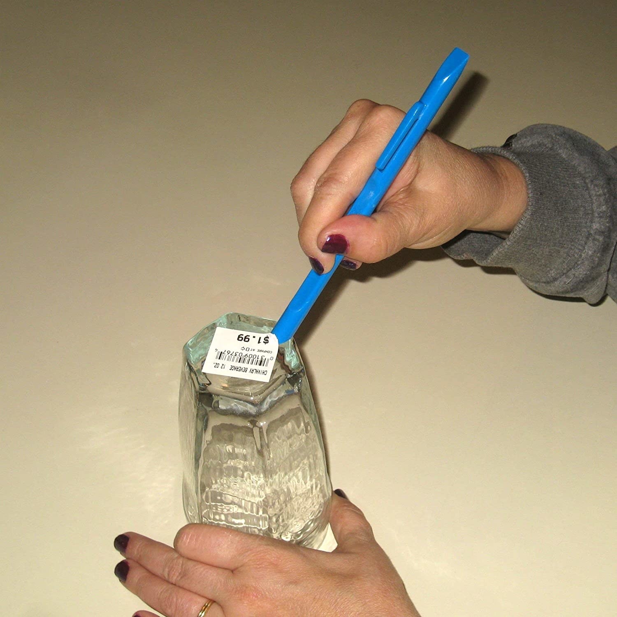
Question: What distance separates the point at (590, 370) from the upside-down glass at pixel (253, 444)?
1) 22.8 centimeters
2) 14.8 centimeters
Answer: 1

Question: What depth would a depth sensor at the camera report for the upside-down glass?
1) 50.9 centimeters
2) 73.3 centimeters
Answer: 1

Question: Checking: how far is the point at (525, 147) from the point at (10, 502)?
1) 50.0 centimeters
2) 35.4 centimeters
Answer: 2

